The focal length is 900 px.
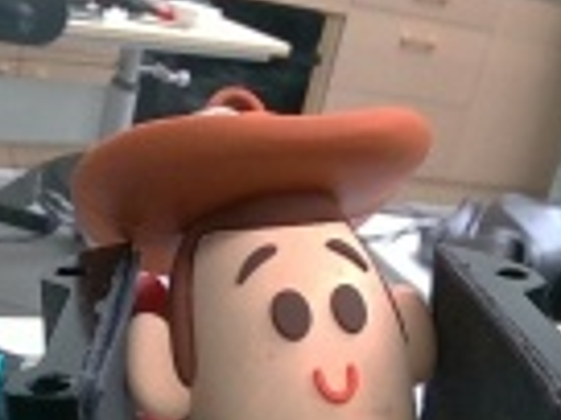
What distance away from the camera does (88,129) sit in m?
2.102

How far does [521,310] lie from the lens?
0.300ft

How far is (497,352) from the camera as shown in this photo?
0.290ft

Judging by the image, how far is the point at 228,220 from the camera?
9.9 centimetres

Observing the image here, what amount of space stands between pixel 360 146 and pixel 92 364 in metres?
0.038

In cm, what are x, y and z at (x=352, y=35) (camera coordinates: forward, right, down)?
(299.3, 22.5, -56.2)

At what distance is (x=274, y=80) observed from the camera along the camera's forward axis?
118.83 inches

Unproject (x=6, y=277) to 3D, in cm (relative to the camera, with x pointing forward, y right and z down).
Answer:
(199.8, -62.9, 15.6)

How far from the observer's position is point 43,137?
80.20 inches

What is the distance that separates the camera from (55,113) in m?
2.030

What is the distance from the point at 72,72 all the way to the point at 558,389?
2.477 meters

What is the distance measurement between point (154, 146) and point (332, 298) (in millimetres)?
25

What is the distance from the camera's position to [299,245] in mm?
97

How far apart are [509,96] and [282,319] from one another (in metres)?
3.414

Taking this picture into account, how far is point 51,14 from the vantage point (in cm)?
33.6

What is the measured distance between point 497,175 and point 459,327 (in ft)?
11.479

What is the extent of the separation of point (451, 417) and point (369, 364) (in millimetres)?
13

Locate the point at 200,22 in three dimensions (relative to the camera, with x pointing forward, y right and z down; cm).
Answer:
(174.9, -15.9, -35.8)
